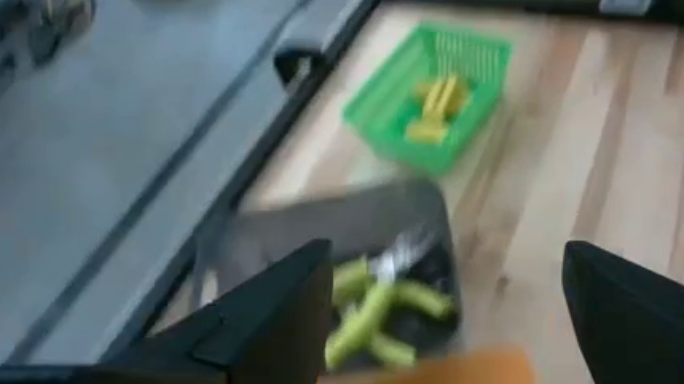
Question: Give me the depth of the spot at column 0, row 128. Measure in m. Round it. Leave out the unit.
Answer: 2.3

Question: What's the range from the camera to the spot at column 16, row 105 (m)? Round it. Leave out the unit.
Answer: 2.4

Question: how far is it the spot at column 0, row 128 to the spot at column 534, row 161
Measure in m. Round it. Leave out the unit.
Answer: 2.4

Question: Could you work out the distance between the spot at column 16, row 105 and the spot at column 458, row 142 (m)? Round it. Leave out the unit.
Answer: 2.4

